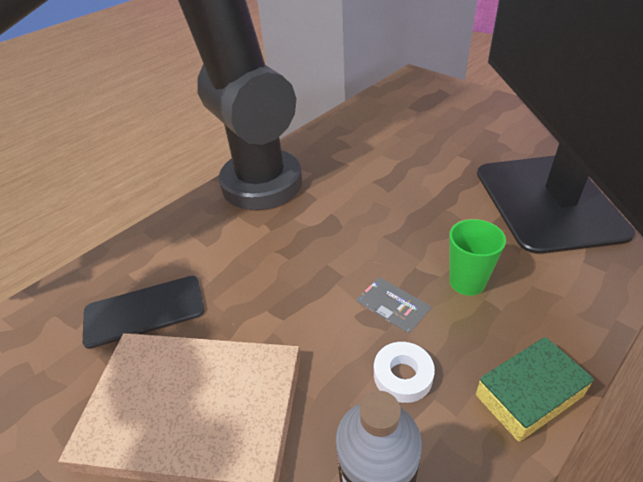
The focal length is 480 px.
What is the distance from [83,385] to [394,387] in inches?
14.63

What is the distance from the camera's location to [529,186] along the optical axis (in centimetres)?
78.4

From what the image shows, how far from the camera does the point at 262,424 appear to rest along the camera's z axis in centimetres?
50.1

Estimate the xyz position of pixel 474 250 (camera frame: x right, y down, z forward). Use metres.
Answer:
(0.207, 0.012, 0.647)

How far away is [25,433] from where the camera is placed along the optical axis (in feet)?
1.76

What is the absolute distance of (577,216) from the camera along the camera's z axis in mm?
725

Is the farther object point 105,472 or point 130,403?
point 130,403

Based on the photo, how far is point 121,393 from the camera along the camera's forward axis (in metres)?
0.54

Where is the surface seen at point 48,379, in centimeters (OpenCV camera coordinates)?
(-33.6, 17.0, 58.6)

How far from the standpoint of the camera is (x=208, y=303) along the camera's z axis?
0.66m

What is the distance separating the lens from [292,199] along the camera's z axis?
0.81 m

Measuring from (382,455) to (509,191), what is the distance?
549 millimetres

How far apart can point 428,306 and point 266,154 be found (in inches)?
13.65

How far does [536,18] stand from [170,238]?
65.9cm

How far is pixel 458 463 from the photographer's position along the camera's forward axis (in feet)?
1.59

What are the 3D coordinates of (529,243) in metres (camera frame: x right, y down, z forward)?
(0.299, 0.003, 0.691)

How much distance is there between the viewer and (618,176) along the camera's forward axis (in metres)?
0.59

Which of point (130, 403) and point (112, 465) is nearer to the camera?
point (112, 465)

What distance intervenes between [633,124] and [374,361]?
0.40 metres

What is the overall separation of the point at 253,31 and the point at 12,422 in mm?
572
